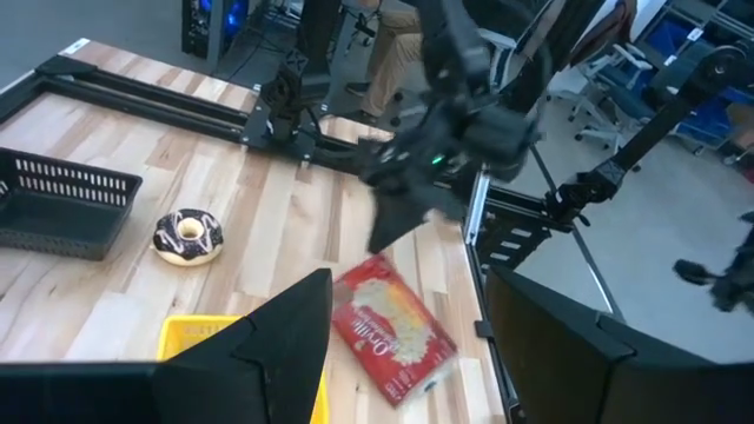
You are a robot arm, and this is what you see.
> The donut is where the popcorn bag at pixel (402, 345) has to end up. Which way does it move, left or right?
left
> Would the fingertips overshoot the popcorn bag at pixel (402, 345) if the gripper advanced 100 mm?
No
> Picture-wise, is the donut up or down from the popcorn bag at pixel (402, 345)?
up
